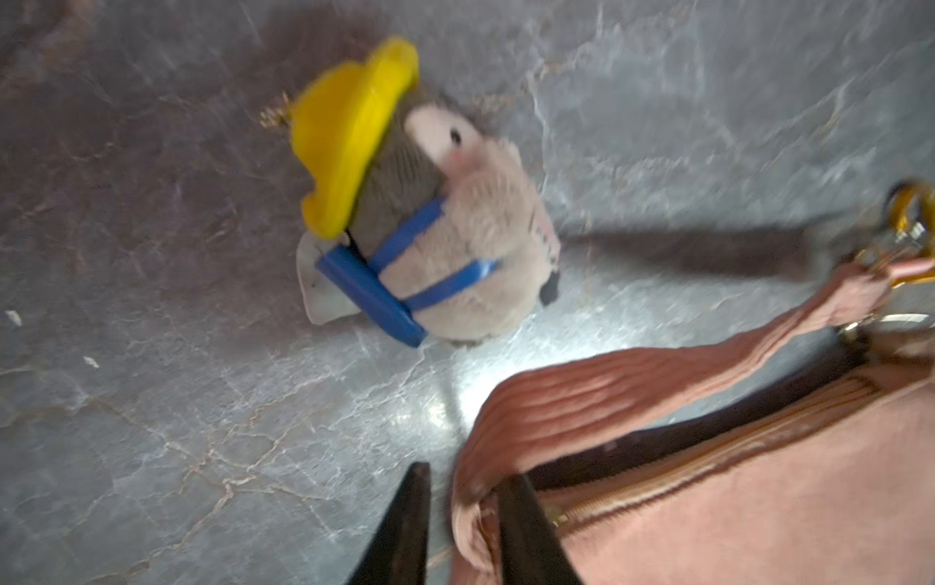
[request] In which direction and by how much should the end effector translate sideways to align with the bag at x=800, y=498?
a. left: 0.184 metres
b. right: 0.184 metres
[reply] b.
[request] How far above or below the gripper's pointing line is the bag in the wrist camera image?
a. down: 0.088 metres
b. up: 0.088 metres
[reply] a.
